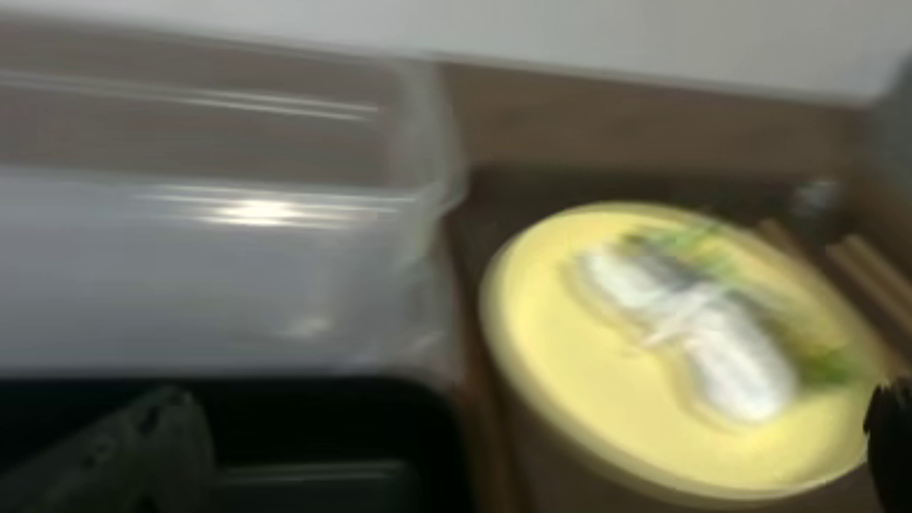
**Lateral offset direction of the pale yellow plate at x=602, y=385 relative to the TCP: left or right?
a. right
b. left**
a

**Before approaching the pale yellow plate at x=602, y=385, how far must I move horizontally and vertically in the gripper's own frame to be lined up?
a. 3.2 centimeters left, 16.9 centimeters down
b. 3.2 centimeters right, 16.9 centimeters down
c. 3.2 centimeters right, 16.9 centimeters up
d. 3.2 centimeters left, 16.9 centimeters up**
b

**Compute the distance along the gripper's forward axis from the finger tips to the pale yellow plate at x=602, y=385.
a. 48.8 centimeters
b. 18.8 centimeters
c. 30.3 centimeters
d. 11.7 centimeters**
b

